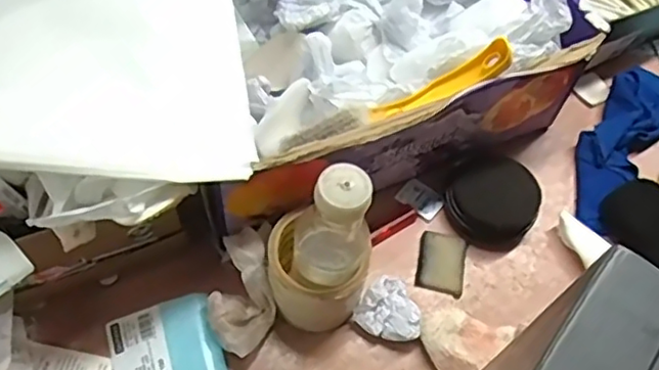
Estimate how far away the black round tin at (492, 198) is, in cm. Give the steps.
Edges: (444, 203), (541, 203)
Physical size ≈ 9.9 cm
Size in the image = 541 − 444 = 97 px
Focal length ≈ 650 px
Distance from the camera = focal length × physical size / size in the image = 650 × 9.9 / 97 = 66.3 cm
